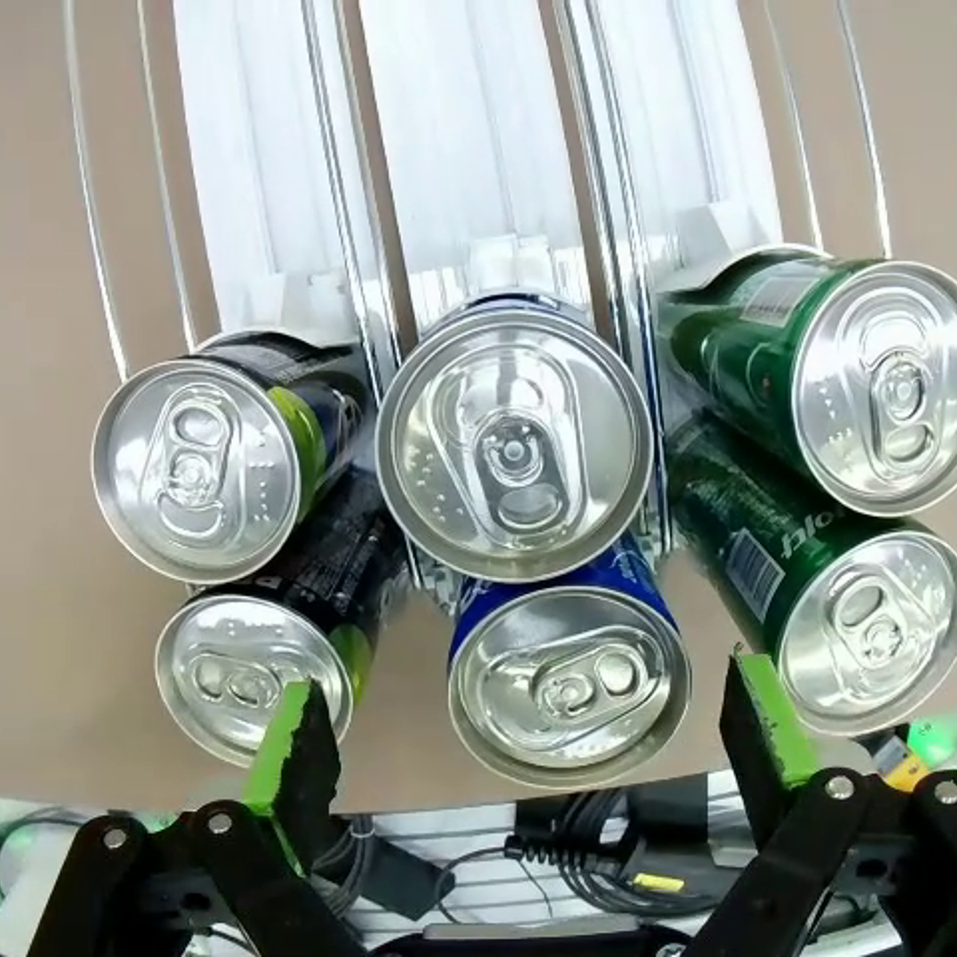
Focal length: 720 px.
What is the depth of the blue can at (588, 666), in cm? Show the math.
Real size ≈ 5.0 cm
Endpoints: (448, 706), (681, 641)
Size in pixels = √((681 − 448)² + (706 − 641)²) = 242 px
Depth = focal length × real size / size in pixels = 720 × 5.0 / 242 = 14.9 cm
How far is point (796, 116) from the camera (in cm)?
23.2
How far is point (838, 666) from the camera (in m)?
0.14
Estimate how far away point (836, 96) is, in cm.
22.8
